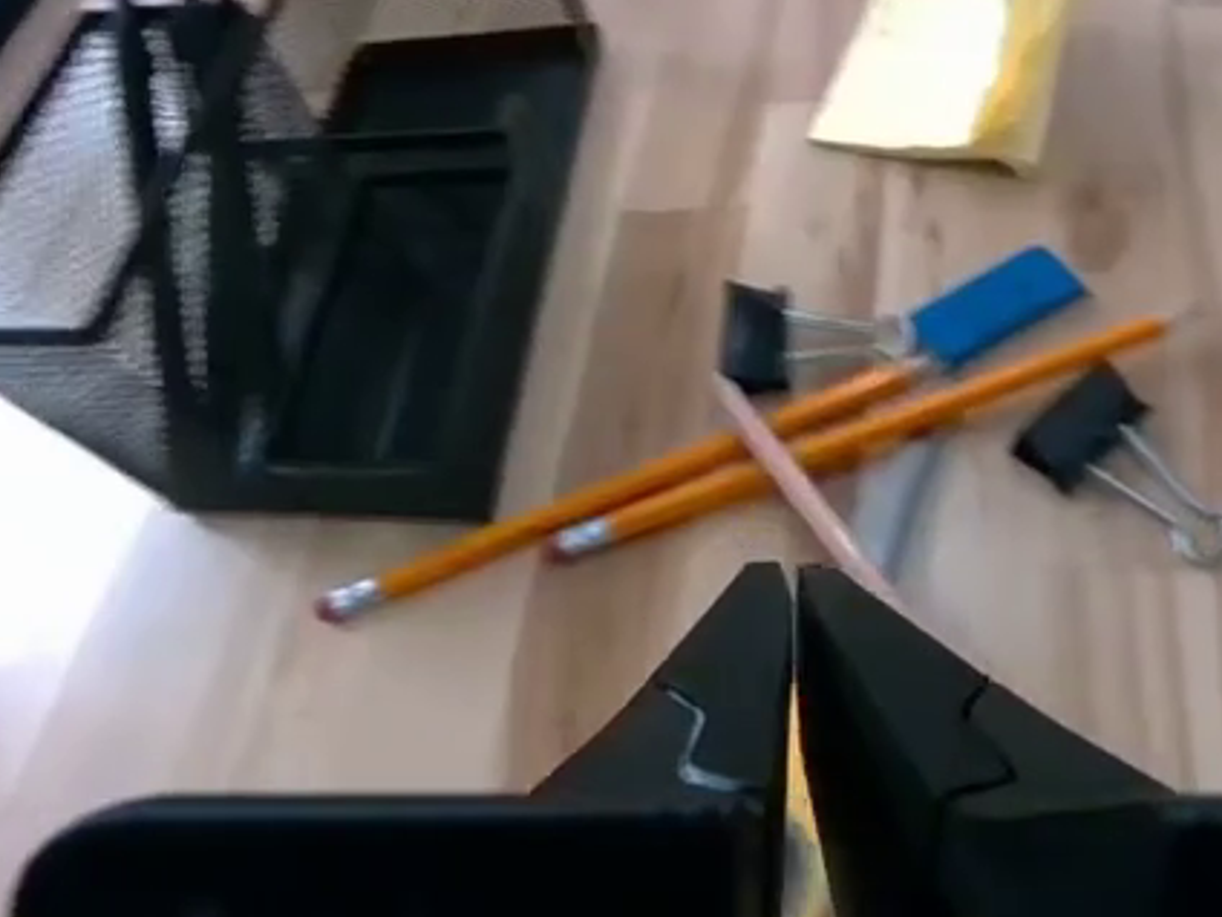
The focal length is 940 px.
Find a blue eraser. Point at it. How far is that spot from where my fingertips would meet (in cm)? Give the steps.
Where the fingertips would meet: pixel (807, 613), depth ≈ 11.0 cm
Blue eraser: pixel (1024, 286), depth ≈ 26.5 cm
Forward = object depth - fingertip depth = 26.5 - 11.0 = 15.5 cm
Right of the fingertips ≈ 7.6 cm
Down from the fingertips ≈ -6.5 cm
Distance = √(forward² + right² + down²) = √(15.5² + 7.6² + (-6.5)²) = 18.4 cm
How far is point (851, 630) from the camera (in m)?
0.086
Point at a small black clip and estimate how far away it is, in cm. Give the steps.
Pixel: (1090, 416)
Opposite edges: (1056, 402), (1194, 565)
Span in the image = √((1194 - 1056)² + (565 - 402)²) = 214 px
Real span ≈ 5.2 cm
Depth = focal length × real span / span in the image = 940 × 5.2 / 214 = 22.8 cm
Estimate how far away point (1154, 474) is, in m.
0.234
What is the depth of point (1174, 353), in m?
0.250
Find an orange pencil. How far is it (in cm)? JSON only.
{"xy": [845, 442], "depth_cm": 25.0}
